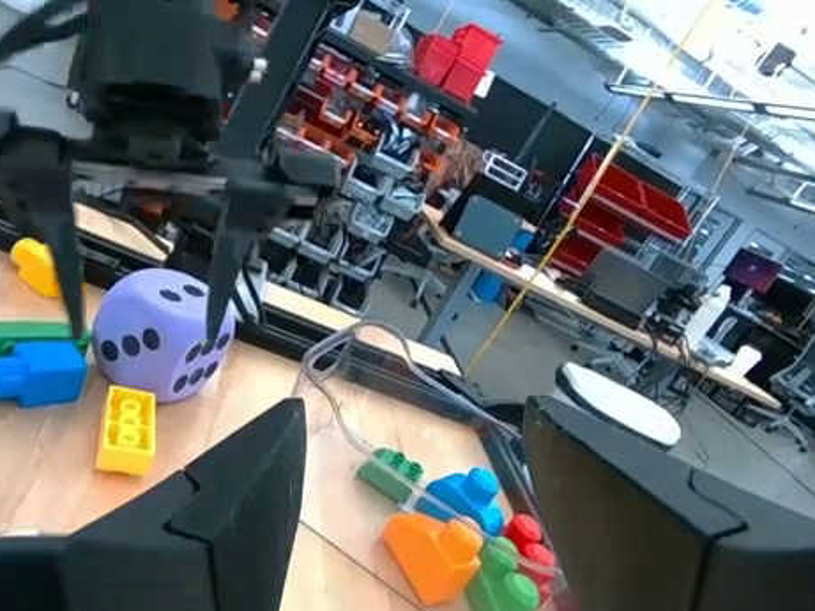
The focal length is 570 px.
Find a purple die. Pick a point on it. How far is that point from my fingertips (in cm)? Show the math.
Where the fingertips would meet: pixel (413, 417), depth ≈ 10.9 cm
Purple die: pixel (163, 341), depth ≈ 41.4 cm
Forward = object depth - fingertip depth = 41.4 - 10.9 = 30.5 cm
Right of the fingertips ≈ -15.3 cm
Down from the fingertips ≈ -0.3 cm
Distance = √(forward² + right² + down²) = √(30.5² + (-15.3)² + (-0.3)²) = 34.1 cm
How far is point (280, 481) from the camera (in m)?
0.083
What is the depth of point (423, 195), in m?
2.222
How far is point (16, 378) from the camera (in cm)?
36.5
